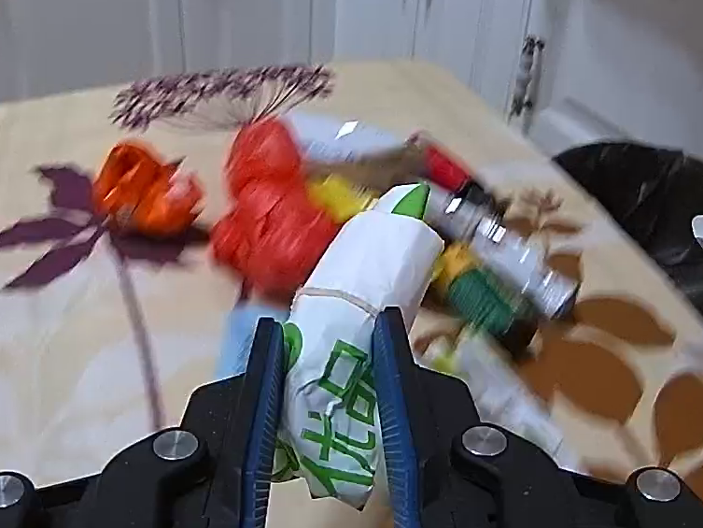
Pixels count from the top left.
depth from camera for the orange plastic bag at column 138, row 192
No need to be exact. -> 27 cm
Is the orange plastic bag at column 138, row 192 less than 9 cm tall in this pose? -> Yes
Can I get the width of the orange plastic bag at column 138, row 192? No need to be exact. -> 4 cm
